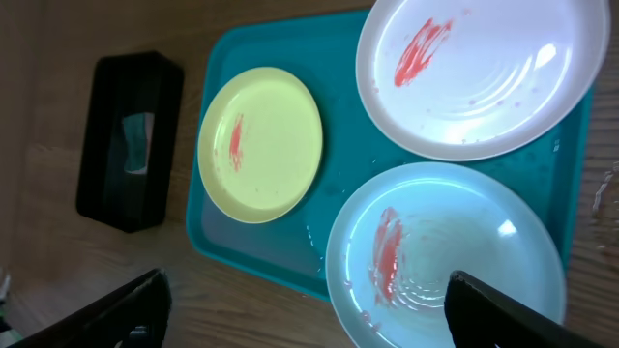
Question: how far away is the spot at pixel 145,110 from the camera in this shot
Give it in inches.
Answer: 20.3 inches

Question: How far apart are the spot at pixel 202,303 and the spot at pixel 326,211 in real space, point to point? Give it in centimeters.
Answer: 22.8 centimeters

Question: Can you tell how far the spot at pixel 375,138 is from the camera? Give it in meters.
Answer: 0.321 meters

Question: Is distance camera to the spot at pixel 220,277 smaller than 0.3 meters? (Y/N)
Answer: N

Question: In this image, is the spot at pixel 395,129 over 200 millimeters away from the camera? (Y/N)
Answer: Y

